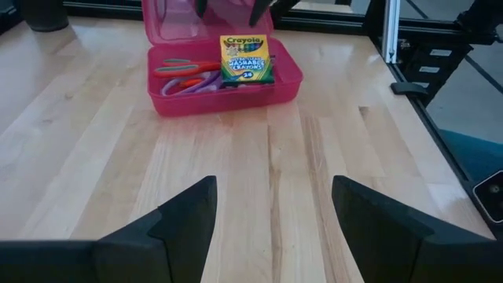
Along the gripper's forward direction, how far do the fingertips have left to the crayon box at (245, 60) in centimetres?
=> About 28.8cm along the axis.
Along the gripper's forward direction, how far do the fingertips have left to the scissors at (189, 71) in centimetres?
=> About 28.2cm along the axis.
L/R offset to the crayon box at (245, 60) from the tips in centimetres?
=> Close to 2.3cm left.
If the jaws kept going straight ahead, would they pass within 5cm of the scissors at (189, 71)? (Y/N)
=> N
Looking at the wrist camera feed, what's the up/down separation between the crayon box at (245, 60) and the gripper's pointing line in centimetres?
=> Move 4.4cm up.
